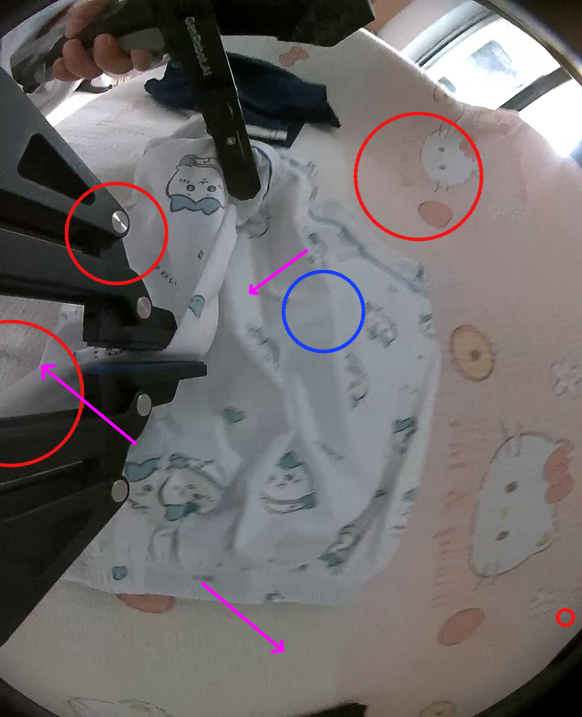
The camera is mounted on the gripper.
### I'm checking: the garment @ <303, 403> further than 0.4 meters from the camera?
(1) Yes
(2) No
(2) No

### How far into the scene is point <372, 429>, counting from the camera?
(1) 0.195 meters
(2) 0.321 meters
(1) 0.195 meters

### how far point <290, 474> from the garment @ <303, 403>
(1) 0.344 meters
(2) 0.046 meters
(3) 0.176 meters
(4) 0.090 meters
(2) 0.046 meters

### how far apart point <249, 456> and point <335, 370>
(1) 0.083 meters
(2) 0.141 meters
(1) 0.083 meters

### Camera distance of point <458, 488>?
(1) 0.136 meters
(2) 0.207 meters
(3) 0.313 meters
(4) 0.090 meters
(2) 0.207 meters

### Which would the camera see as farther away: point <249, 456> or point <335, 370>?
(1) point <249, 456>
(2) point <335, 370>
(2) point <335, 370>

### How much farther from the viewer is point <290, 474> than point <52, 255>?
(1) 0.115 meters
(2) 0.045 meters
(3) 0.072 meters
(1) 0.115 meters

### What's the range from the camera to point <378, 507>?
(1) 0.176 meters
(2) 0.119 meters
(1) 0.176 meters

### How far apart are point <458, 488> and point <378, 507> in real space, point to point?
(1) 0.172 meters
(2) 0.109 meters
(2) 0.109 meters

